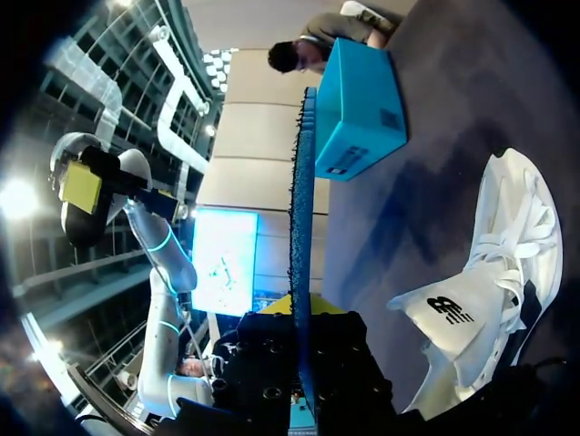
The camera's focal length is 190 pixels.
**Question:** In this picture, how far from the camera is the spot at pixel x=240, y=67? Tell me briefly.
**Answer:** Somewhere near 70.7 in.

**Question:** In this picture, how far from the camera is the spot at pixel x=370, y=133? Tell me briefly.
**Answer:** Somewhere near 12.1 in.

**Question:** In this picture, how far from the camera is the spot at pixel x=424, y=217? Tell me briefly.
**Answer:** Somewhere near 10.1 in.

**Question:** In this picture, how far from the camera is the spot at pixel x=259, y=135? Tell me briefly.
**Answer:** Somewhere near 83.9 in.

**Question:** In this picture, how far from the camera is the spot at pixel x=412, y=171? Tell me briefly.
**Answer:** Somewhere near 11.5 in.

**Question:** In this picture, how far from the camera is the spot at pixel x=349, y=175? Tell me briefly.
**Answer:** Somewhere near 22.5 in.

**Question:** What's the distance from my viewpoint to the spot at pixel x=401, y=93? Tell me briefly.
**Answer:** 11.7 in or so.

